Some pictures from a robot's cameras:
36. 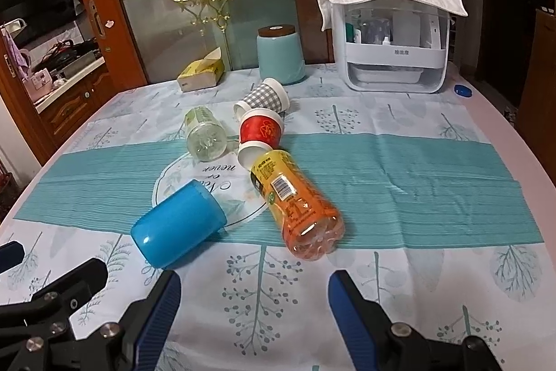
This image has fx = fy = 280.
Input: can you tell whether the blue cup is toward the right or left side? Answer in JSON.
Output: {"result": "left"}
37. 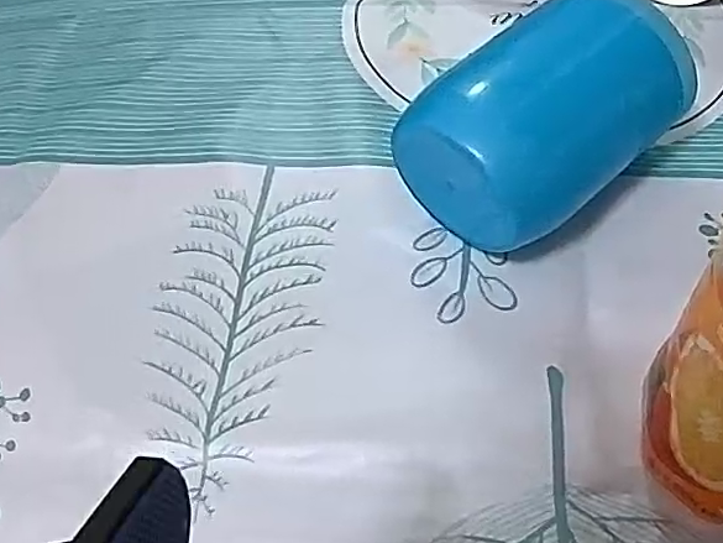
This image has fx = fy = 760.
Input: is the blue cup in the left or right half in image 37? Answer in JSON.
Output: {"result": "right"}
